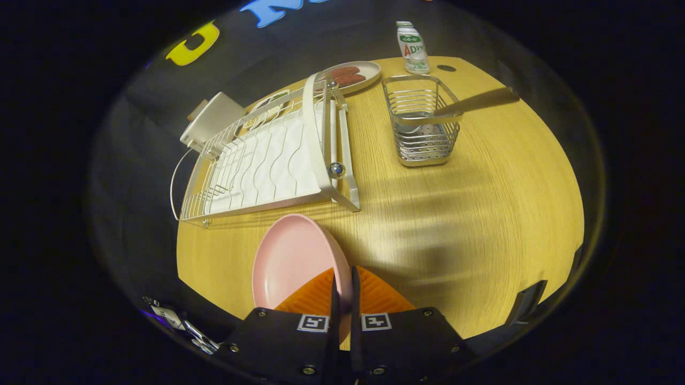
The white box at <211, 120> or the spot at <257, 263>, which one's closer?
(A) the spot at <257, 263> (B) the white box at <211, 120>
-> A
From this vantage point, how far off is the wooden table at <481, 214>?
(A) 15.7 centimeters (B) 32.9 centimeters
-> A
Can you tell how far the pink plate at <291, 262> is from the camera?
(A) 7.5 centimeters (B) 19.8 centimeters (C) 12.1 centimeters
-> B
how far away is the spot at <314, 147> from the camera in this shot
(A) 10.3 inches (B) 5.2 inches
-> B
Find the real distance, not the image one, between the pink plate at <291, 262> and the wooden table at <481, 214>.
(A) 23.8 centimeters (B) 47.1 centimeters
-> A
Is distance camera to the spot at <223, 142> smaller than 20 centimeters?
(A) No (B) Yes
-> A
